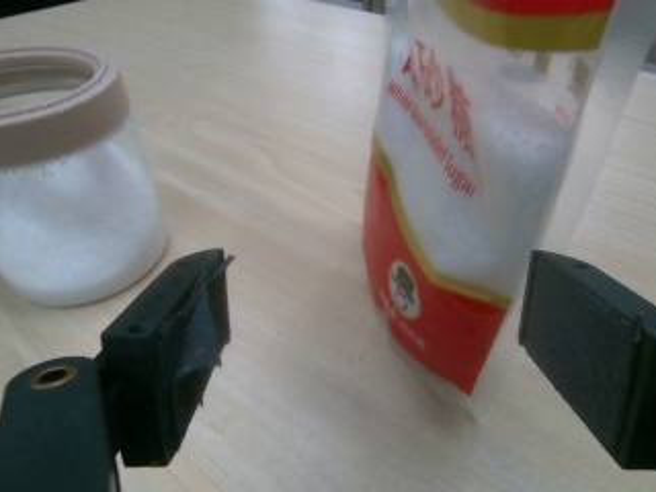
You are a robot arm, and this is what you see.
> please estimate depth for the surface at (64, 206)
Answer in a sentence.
In camera coordinates, the surface at (64, 206) has a depth of 173 mm.
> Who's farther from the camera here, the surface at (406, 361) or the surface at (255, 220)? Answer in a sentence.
Comparing the surface at (255, 220) and the surface at (406, 361), the more distant object is the surface at (255, 220).
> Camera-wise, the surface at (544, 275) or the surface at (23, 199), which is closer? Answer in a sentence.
Out of the surface at (544, 275) and the surface at (23, 199), closest to the camera is the surface at (544, 275).
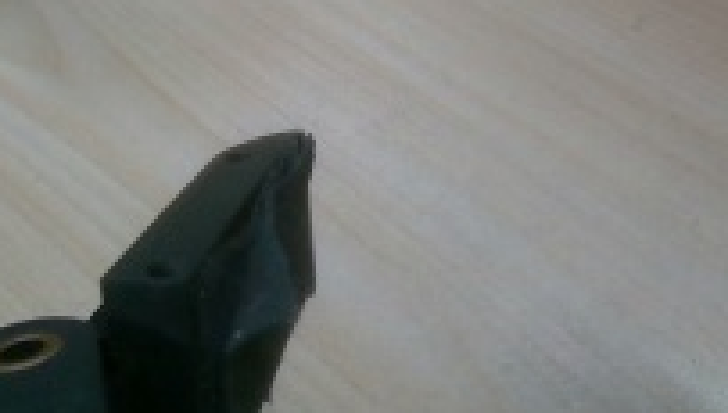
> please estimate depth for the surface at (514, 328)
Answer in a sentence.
In camera coordinates, the surface at (514, 328) has a depth of 144 mm.
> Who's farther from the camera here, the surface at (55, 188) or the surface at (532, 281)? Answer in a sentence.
Comparing the surface at (532, 281) and the surface at (55, 188), the more distant object is the surface at (55, 188).
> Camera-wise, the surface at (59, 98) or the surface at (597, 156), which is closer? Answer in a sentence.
Out of the surface at (59, 98) and the surface at (597, 156), closest to the camera is the surface at (597, 156).
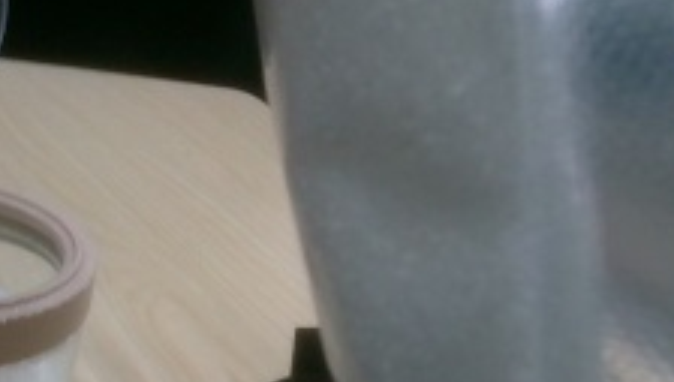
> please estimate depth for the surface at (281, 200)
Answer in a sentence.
In camera coordinates, the surface at (281, 200) has a depth of 555 mm.
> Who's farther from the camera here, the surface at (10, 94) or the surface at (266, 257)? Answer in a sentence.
Comparing the surface at (266, 257) and the surface at (10, 94), the more distant object is the surface at (10, 94).
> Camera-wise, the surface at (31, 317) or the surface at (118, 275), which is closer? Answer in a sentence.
Out of the surface at (31, 317) and the surface at (118, 275), closest to the camera is the surface at (31, 317).
